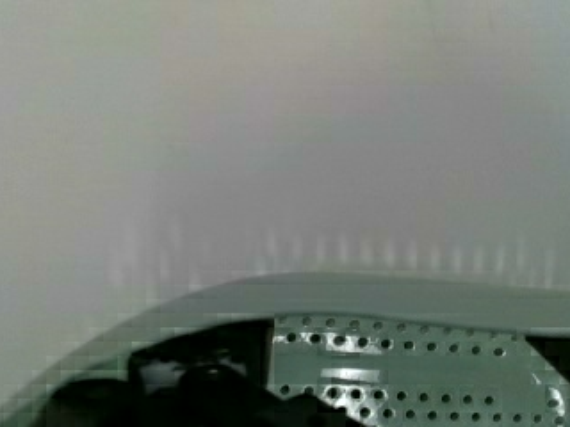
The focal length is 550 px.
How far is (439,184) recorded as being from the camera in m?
0.22

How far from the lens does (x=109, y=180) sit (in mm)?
217

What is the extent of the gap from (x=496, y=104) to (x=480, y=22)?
0.03 metres

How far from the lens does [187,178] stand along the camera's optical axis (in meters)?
0.22

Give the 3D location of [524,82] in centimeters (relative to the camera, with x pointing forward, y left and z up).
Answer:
(21.9, -9.6, 5.2)

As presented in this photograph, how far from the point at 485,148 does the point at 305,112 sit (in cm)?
7.3

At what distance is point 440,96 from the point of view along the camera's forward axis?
0.22 metres

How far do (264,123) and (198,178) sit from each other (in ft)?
0.11

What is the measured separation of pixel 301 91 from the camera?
8.57 inches

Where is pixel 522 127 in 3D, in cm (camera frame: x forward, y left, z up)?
(22.0, -9.5, 3.5)

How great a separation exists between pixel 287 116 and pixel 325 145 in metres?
0.02

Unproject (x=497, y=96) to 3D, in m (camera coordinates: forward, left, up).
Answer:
(0.219, -0.085, 0.047)

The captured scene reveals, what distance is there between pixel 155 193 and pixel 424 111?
0.11 metres

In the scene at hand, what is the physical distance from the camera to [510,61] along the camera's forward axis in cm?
21.8

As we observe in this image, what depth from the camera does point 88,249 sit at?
21.7cm

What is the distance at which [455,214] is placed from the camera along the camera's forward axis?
0.722 ft

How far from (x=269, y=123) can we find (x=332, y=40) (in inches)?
1.63

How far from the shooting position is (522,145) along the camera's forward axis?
0.22 meters
